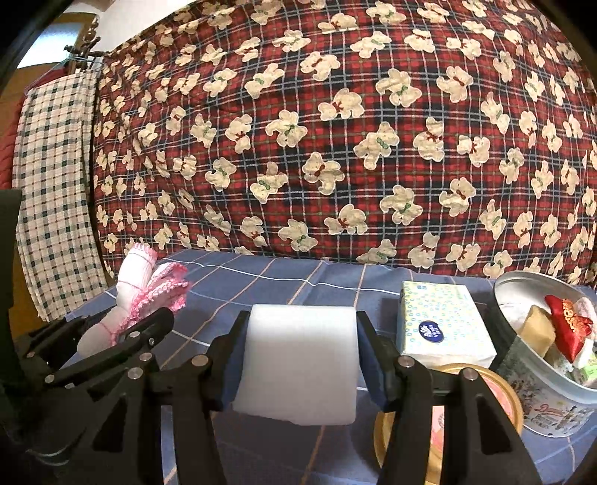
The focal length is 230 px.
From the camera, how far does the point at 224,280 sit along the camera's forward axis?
388 mm

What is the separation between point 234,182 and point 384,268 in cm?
33.1

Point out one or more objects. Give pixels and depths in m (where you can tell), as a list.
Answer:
- round metal tin (541,396)
- gold-rimmed lid (511,396)
- tissue pack (440,325): 0.177 m
- white foam block (299,358): 0.093 m
- red plaid bear-print blanket (336,131): 0.335 m

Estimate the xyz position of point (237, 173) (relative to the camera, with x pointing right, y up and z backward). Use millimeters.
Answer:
(-125, 165, -419)

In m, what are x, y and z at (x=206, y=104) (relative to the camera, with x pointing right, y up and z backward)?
(-0.199, 0.320, -0.372)

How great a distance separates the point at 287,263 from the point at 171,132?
41.9 centimetres

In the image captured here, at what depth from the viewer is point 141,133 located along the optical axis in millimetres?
431

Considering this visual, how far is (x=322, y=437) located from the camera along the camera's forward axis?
13.7 cm

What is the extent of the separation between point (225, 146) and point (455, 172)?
1.414 feet

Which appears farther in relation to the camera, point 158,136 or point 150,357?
point 158,136

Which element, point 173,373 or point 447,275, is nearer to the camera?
point 173,373

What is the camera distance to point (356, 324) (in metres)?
0.10

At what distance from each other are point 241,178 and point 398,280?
0.35 meters

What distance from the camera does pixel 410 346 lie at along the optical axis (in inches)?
6.41

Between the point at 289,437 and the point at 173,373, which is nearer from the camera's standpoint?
the point at 173,373

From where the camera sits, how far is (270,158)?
1.263 ft

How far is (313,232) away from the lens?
428 mm

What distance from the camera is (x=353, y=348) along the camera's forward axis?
0.09m
